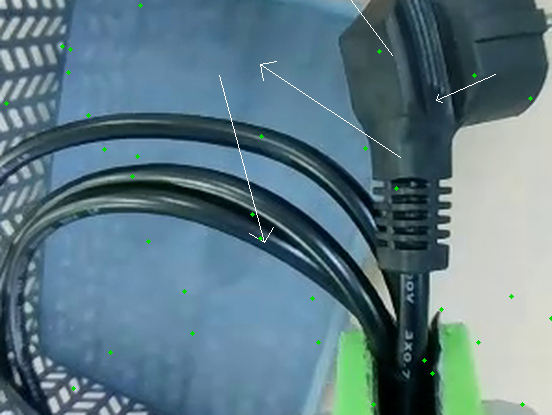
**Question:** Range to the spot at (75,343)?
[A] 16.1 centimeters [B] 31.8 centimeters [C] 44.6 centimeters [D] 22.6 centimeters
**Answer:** C

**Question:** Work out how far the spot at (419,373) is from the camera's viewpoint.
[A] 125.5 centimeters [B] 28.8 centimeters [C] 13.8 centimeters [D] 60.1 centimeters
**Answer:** C

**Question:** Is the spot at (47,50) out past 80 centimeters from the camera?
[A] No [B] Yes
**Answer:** A

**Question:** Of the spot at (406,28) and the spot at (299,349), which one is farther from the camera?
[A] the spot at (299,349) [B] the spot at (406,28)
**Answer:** A

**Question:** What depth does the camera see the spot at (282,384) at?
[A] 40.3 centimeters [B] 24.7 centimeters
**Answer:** A

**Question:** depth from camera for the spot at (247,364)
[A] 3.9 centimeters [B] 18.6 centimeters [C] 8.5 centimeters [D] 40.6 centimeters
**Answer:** D

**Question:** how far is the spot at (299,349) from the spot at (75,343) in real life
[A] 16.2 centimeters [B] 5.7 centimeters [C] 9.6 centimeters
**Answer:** A

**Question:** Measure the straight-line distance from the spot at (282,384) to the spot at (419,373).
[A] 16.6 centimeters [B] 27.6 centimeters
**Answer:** B

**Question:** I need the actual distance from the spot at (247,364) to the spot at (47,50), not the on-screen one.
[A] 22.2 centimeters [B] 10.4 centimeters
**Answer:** A

